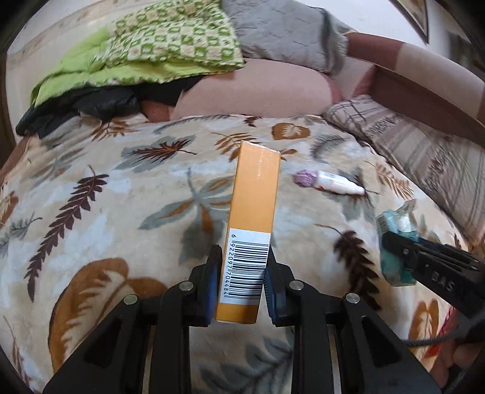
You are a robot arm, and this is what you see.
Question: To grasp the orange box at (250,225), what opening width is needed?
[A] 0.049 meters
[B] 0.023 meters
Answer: [B]

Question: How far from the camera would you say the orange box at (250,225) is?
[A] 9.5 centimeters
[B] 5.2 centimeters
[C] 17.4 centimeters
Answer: [A]

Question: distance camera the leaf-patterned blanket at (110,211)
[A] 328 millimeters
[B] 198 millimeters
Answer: [B]

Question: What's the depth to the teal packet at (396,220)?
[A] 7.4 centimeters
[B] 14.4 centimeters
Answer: [B]

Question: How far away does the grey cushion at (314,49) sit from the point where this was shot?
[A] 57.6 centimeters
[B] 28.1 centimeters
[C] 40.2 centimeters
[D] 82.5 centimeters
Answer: [A]

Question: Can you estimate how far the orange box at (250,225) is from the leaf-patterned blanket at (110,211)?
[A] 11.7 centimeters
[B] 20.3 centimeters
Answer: [B]

